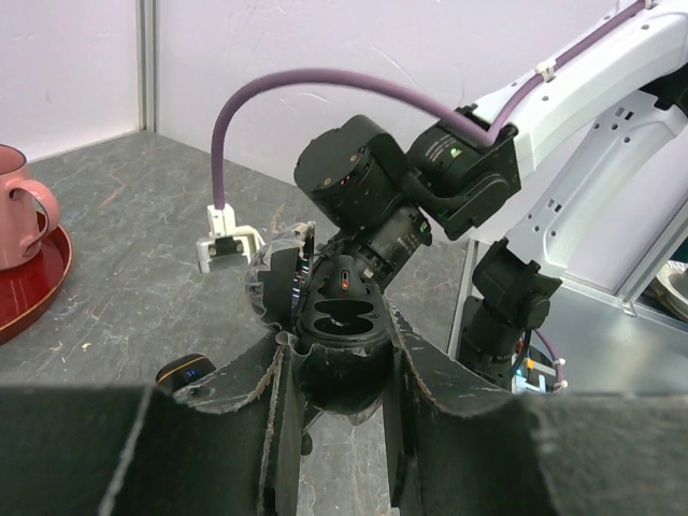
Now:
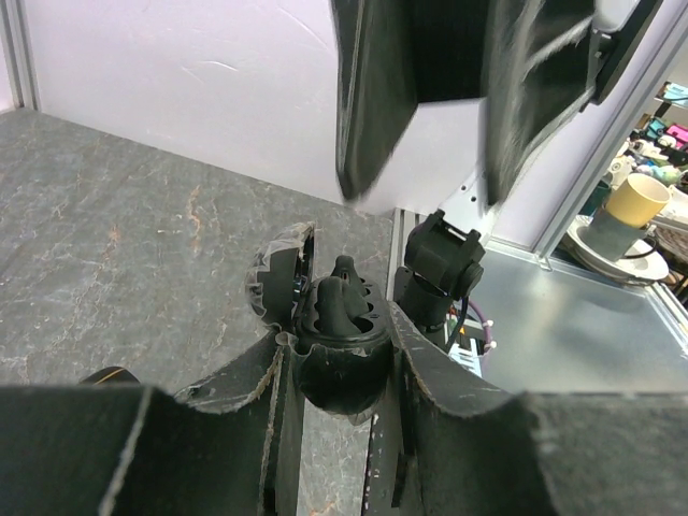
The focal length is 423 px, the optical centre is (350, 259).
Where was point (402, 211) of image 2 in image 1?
[476, 242]
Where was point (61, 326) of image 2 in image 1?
[157, 314]
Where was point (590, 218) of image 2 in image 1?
[685, 265]
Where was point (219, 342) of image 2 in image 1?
hidden
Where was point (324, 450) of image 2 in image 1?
[379, 461]
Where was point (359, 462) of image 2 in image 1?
hidden
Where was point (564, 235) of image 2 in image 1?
[653, 281]
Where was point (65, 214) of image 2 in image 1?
[169, 220]
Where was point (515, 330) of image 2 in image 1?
[590, 373]
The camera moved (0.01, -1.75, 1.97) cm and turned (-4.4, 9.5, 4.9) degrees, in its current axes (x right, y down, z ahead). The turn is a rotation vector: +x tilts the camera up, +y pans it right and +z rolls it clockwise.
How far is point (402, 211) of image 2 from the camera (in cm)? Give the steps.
Match in image 1: (476, 242)
Lens distortion: small
Without the rotation = (476, 242) rotated by (4.4, -9.5, -4.9) degrees = (400, 203)
Disparity in y = 203 - 211 = -8 px, too small to triangulate
Depth ≈ 82.0 cm
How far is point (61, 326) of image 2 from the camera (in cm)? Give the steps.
Match in image 1: (157, 314)
Lens distortion: small
Without the rotation = (157, 314) rotated by (4.4, -9.5, -4.9) degrees = (71, 306)
Disparity in y = 306 - 326 = -20 px
Pixels from centre = 306 - 259 = 47 px
Depth = (focal length × move down - pixels from centre × move ahead) / disparity = (423 × (-1.75) - 47 × 1.97) / (-20) = (-740.25 - 92.59) / (-20) = -832.84 / (-20) = 41.6 cm
